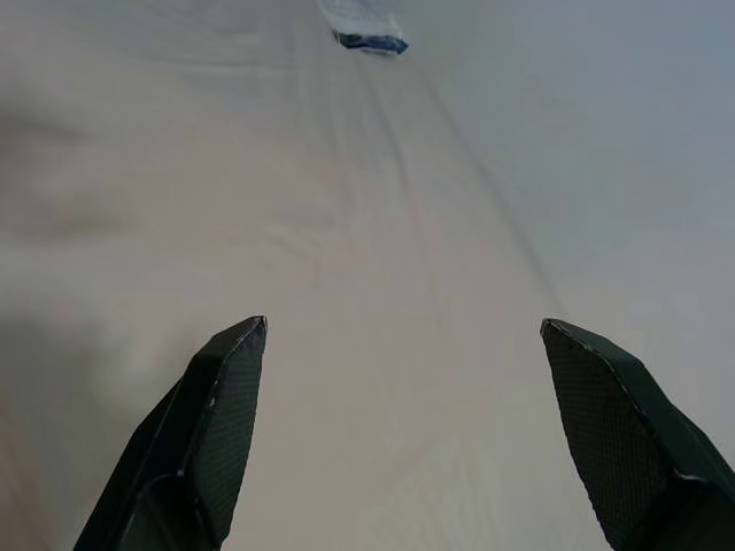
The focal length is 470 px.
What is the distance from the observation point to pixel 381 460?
16.40 inches

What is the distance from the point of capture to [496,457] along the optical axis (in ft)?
1.706

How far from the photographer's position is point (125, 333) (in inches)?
12.99

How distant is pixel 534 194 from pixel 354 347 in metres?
0.546

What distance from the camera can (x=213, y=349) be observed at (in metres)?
0.087

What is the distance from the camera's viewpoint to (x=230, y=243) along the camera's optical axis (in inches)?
16.82

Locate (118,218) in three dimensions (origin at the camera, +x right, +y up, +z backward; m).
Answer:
(-0.200, 0.041, -0.375)

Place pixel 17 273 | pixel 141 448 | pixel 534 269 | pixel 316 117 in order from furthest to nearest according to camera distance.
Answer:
1. pixel 534 269
2. pixel 316 117
3. pixel 17 273
4. pixel 141 448

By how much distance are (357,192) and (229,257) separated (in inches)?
9.18

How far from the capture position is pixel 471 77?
87.2 cm

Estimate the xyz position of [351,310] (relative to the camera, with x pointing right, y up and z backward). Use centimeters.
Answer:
(-1.6, -4.2, -48.3)

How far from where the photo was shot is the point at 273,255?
45.3cm

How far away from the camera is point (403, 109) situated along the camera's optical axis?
0.817 metres

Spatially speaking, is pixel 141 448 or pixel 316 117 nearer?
pixel 141 448

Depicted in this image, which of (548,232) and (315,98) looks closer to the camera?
(315,98)

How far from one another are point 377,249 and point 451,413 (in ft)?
0.675

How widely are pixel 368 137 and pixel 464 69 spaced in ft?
1.008

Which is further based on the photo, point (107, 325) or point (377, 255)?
point (377, 255)

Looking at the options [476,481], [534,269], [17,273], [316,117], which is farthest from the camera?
[534,269]

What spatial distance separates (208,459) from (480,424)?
1.652 feet

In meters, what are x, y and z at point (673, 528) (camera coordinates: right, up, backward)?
(0.044, -0.038, -0.068)

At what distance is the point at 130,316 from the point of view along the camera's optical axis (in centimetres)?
33.8

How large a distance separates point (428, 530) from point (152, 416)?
1.349ft
